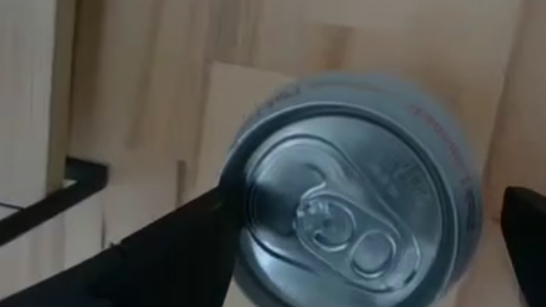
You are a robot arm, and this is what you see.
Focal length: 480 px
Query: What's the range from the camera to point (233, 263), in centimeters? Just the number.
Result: 10.3
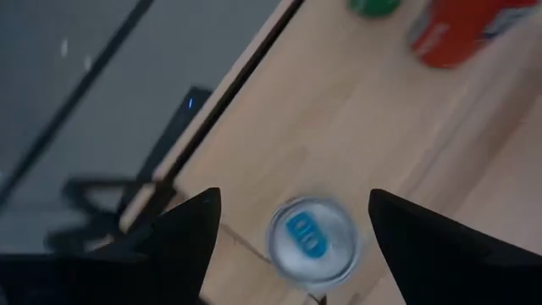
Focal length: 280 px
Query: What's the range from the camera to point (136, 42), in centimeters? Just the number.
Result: 127.5
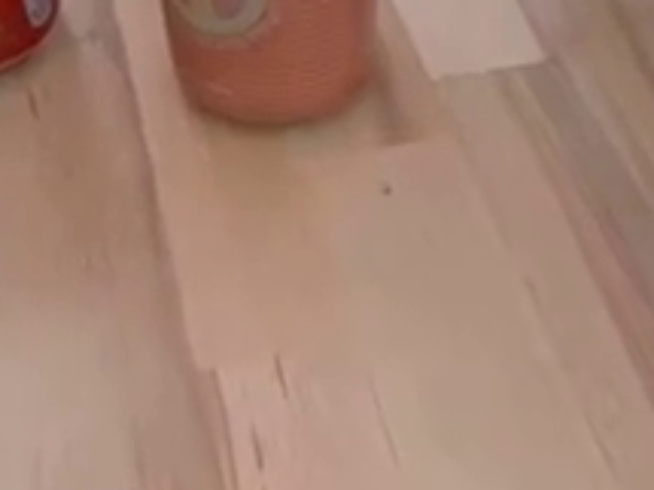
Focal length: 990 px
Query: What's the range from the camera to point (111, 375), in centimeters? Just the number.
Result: 25.6
